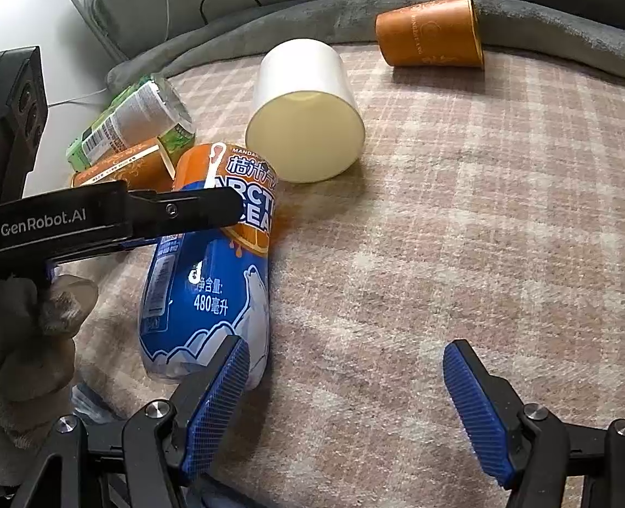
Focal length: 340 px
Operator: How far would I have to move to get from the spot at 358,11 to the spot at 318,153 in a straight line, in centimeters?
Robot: The estimated distance from the spot at 318,153 to the spot at 358,11 is 20.5 cm.
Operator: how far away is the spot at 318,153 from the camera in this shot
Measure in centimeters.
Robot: Relative to the camera, the spot at 318,153 sits at a depth of 20.6 cm.
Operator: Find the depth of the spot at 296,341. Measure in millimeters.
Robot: Measured from the camera, the spot at 296,341 is 174 mm away.
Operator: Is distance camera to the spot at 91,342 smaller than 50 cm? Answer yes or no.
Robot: Yes.
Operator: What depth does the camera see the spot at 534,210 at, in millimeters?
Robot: The spot at 534,210 has a depth from the camera of 163 mm.
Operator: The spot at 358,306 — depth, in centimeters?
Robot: The range from the camera to the spot at 358,306 is 17.3 cm.
